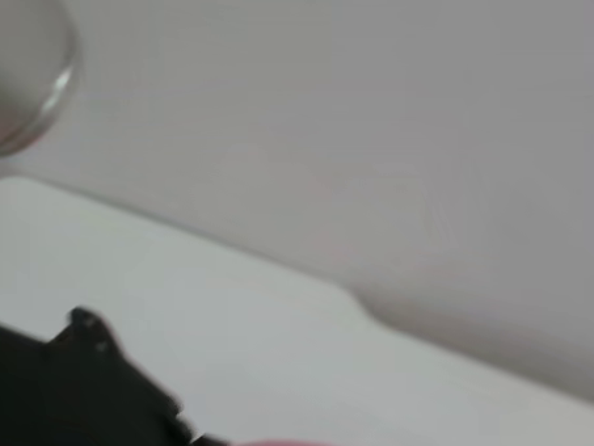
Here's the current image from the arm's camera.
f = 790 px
point column 333, row 437 depth (from camera)	47.0 cm
point column 199, row 349 depth value	53.7 cm
point column 445, row 0/point column 37, row 286 farther from lens	Point column 37, row 286
point column 76, row 256 depth from viewpoint	63.4 cm
range point column 76, row 256 to point column 333, row 437	27.7 cm
point column 392, row 357 distance from lens	52.6 cm
